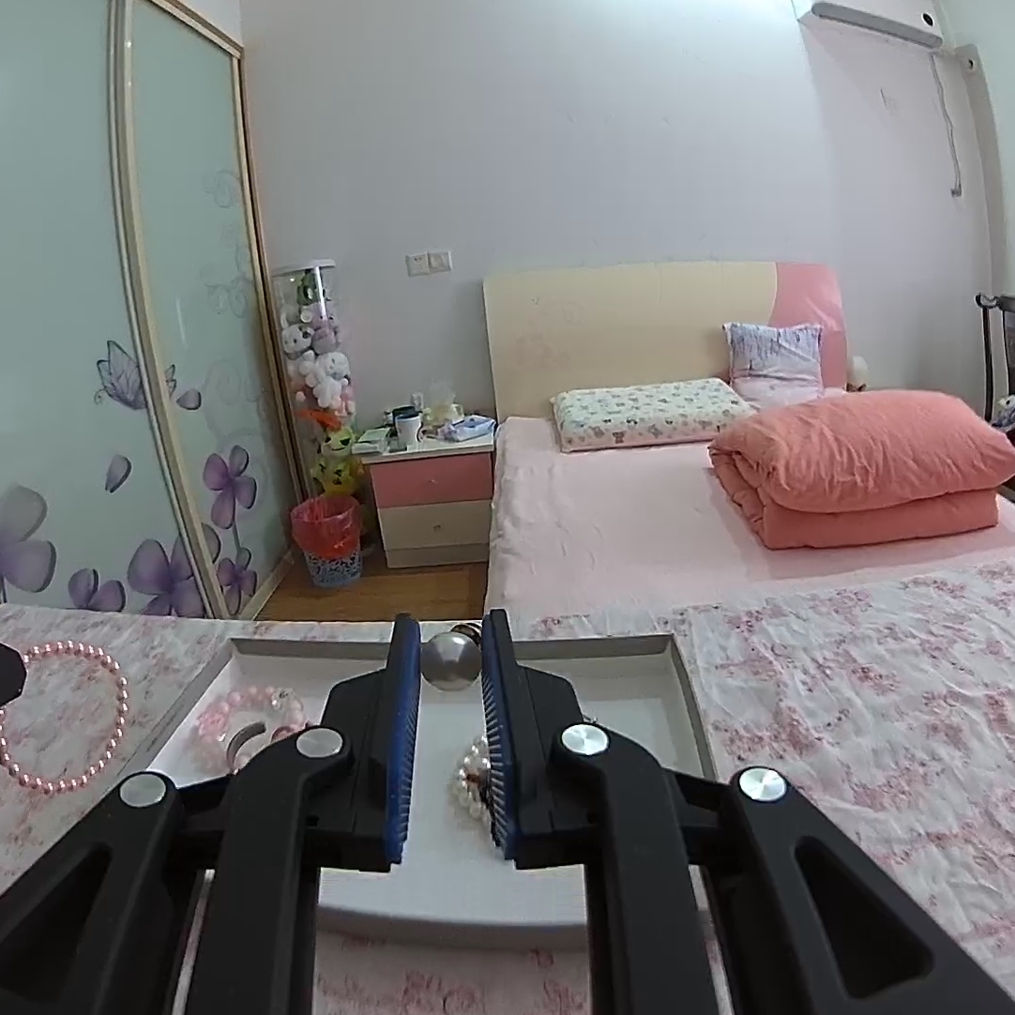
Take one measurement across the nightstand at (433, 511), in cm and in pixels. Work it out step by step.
Actual size ≈ 47.0 cm
Edges: (426, 439), (439, 564)
Apparent size = √((439 - 426)² + (564 - 439)²) = 126 px
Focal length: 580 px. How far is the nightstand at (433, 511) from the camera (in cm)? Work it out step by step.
Depth = focal length · actual size / apparent size = 580 · 47.0 / 126 = 216.3 cm
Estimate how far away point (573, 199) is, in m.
2.019
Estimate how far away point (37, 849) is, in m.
0.238
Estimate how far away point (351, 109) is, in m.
1.978
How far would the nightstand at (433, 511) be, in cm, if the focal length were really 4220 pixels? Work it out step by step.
Depth = focal length · actual size / apparent size = 4220 · 47.0 / 126 = 1574.1 cm
